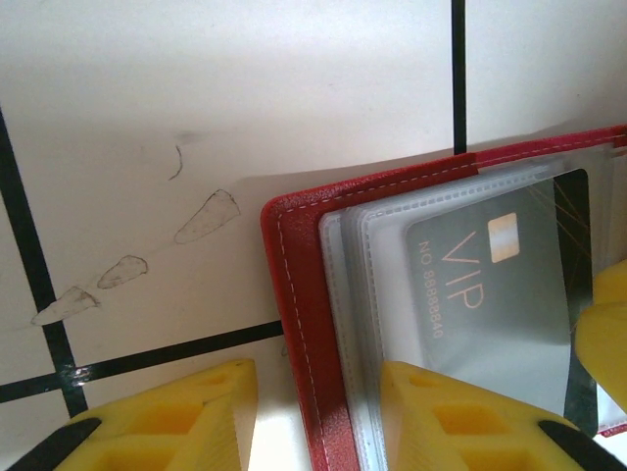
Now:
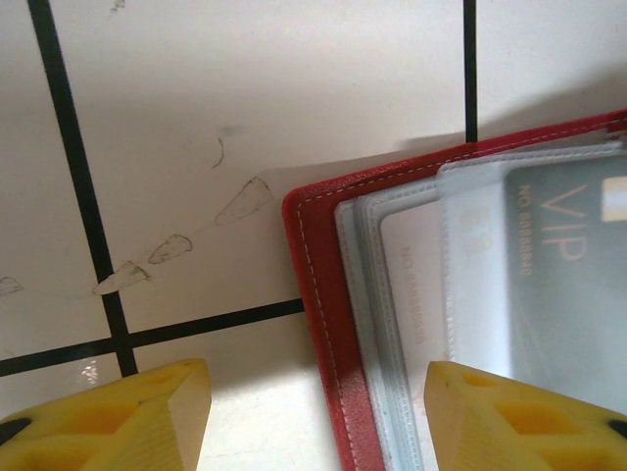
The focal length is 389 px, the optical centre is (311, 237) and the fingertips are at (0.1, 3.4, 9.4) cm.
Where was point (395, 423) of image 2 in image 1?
[379, 453]
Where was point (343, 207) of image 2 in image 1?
[329, 219]
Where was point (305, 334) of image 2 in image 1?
[278, 365]
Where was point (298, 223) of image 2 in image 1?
[278, 235]
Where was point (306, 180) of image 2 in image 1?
[280, 190]
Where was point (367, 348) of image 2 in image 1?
[352, 375]
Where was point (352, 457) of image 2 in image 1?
out of view
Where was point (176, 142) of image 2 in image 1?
[126, 151]
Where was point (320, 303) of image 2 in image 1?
[301, 324]
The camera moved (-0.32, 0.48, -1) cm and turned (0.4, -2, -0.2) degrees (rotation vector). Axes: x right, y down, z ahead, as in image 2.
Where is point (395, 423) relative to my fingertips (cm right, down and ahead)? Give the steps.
In image 1: (379, 453)
Lens distortion: small
Corrected for the turn = (379, 453) rotated by (-0.4, 2, 0.2) degrees = (393, 458)
Disparity in y = 458 - 423 = 35 px
Pixels from centre = 458 - 237 = 221 px
Depth = (focal length * move down - pixels from centre * move ahead) / disparity = (389 * 0.48 - 221 * (-1)) / 35 = (186.72 - (-221)) / 35 = 407.72 / 35 = 11.6 cm
Right of the camera = (x - centre x) * depth / focal length = (395 - 311) * 11.6 / 389 = 2.5 cm
Down from the camera = (y - centre y) * depth / focal length = (423 - 237) * 11.6 / 389 = 5.5 cm
Offset = (right, down, depth) - fingertips = (2.5, 5.5, 11.6) - (0.1, 3.4, 9.4) = (2.4, 2.1, 2.2) cm
Is that point where the fingertips would close? no
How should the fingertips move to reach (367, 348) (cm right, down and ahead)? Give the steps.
In image 1: (352, 375)
Lens distortion: small
Corrected for the turn = (352, 375) rotated by (-0.4, 2, 0.2) degrees = (365, 379)
Disparity in y = 379 - 348 = 31 px
Pixels from centre = 379 - 237 = 142 px
Depth = (focal length * move down - pixels from centre * move ahead) / disparity = (389 * 0.48 - 142 * (-1)) / 31 = (186.72 - (-142)) / 31 = 328.72 / 31 = 10.6 cm
Right of the camera = (x - centre x) * depth / focal length = (367 - 311) * 10.6 / 389 = 1.5 cm
Down from the camera = (y - centre y) * depth / focal length = (348 - 237) * 10.6 / 389 = 3.0 cm
Offset = (right, down, depth) - fingertips = (1.5, 3.0, 10.6) - (0.1, 3.4, 9.4) = (1.4, -0.4, 1.2) cm
Is that point where the fingertips would close? maybe
